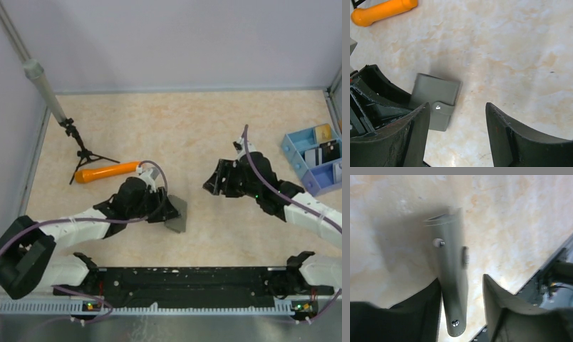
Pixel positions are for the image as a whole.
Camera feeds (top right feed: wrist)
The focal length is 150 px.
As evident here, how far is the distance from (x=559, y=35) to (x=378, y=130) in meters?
0.23

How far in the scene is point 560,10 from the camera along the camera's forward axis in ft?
0.64

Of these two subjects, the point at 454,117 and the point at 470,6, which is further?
the point at 454,117

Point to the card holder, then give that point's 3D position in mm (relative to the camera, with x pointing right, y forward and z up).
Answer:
(436, 92), at (-45, 266, -16)

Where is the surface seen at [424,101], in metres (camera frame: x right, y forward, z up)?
(-0.066, 0.269, -0.032)

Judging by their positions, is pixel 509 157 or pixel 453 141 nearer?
pixel 509 157

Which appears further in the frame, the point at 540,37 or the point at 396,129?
the point at 540,37

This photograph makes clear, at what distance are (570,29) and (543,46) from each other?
0.04 metres

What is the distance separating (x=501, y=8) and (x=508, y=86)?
0.12 m

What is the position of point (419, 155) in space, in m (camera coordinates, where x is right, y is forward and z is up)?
(-0.030, 0.108, -0.052)

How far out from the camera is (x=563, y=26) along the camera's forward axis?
0.20 m

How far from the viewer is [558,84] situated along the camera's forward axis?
20.1cm

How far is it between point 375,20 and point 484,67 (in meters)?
0.34

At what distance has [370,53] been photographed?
0.46 meters

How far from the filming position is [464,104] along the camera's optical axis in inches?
11.15

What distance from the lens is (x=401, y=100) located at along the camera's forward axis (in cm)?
27.8

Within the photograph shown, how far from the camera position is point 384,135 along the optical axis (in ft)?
0.23

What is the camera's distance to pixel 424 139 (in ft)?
0.40
